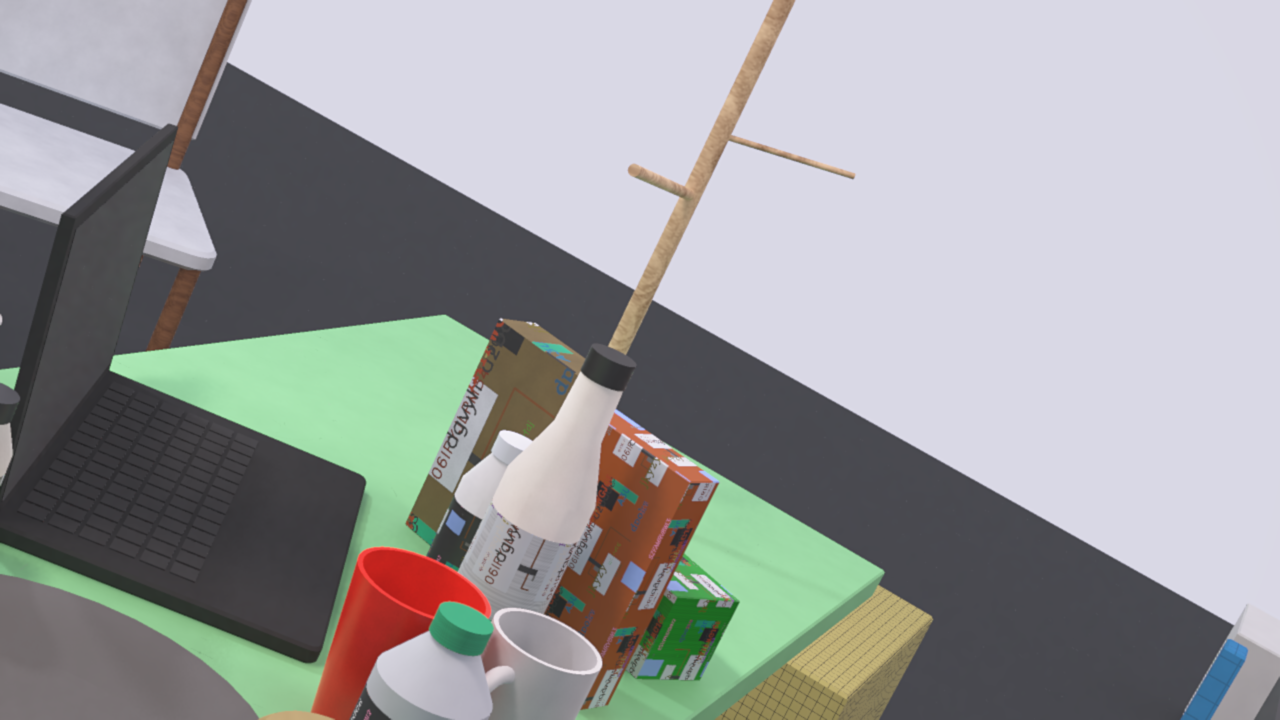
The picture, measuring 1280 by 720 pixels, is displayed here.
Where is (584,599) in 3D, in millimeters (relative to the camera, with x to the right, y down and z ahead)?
(-36, 155, 1254)

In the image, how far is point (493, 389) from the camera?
1377mm

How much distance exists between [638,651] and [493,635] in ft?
0.867

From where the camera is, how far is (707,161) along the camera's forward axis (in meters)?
1.587

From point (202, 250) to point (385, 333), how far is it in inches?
34.60

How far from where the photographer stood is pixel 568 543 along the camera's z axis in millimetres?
1189

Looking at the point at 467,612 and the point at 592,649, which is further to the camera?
the point at 592,649

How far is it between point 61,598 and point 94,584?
7.4cm

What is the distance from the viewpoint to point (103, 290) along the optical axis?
1251 mm

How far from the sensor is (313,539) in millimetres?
1290

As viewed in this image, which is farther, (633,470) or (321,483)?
(321,483)

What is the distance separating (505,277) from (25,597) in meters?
4.276

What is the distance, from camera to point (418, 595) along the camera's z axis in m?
1.110

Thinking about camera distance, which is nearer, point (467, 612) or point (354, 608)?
point (467, 612)

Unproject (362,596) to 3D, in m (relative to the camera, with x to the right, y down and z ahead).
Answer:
(-0.150, 0.128, 1.047)

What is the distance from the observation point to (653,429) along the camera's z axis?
14.964 feet

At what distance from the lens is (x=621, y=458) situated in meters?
1.243
